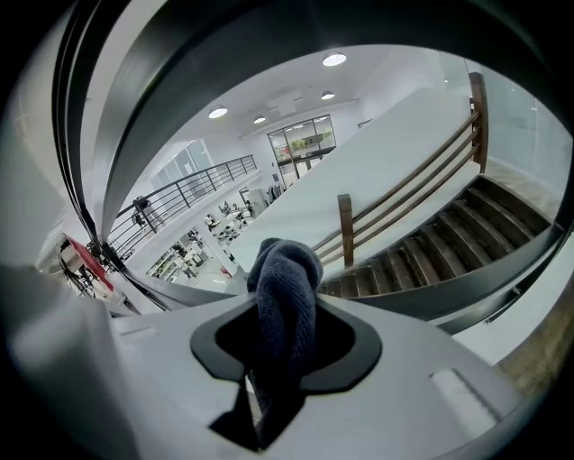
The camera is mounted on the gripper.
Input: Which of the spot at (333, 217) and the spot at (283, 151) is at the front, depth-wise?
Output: spot at (333, 217)
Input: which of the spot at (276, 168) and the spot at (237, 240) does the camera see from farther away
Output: spot at (276, 168)
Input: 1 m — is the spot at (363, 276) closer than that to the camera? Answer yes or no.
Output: no
